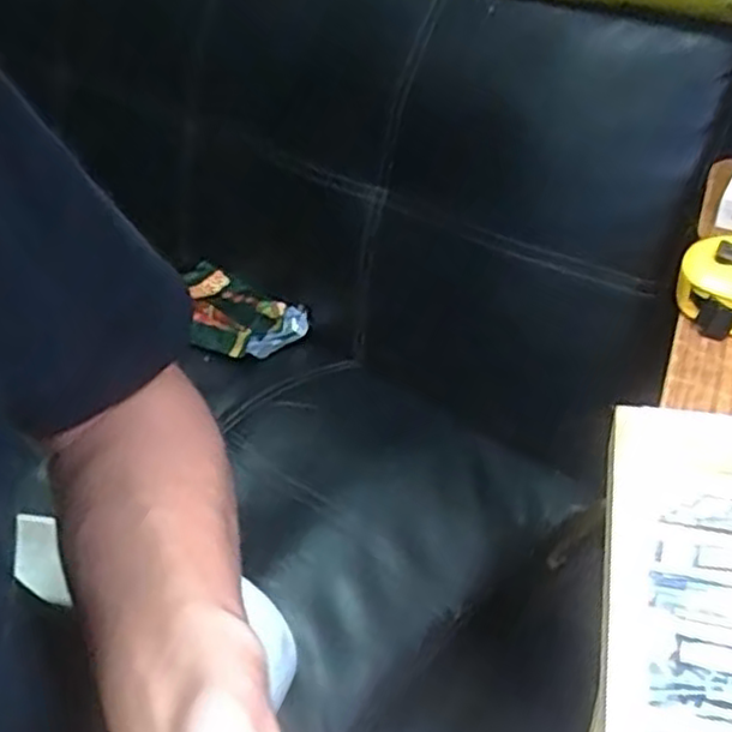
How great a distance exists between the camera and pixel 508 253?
842mm

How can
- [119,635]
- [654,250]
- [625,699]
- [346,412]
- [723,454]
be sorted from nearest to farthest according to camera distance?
1. [625,699]
2. [119,635]
3. [723,454]
4. [654,250]
5. [346,412]

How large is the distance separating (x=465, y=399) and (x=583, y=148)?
0.428m

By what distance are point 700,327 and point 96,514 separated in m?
0.321

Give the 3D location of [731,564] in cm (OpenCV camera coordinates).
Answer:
(14.4, 7.8, 30.0)

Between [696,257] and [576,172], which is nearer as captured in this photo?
[696,257]

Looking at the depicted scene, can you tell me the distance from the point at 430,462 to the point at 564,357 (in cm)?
22.9

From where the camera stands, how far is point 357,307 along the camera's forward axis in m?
1.168

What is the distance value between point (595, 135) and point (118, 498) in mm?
642

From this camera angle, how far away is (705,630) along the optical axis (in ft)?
0.902

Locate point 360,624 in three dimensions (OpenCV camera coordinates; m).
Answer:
(-0.004, 0.240, 0.740)

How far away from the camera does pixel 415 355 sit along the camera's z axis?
1.127 m

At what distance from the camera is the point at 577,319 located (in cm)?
86.5

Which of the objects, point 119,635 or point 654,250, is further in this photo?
point 654,250

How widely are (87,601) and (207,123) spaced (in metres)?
1.099

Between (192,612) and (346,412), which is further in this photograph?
(346,412)

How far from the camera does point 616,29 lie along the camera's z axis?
0.761 metres

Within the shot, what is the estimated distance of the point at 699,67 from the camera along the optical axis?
2.263 ft

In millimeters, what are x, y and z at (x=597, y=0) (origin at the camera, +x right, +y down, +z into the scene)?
(226, -356, 772)

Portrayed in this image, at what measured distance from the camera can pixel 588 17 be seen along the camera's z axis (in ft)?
2.556

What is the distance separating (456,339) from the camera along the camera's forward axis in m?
1.051

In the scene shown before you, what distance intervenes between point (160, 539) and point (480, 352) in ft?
2.522

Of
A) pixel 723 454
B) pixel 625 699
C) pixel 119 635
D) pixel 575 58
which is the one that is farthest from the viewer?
pixel 575 58
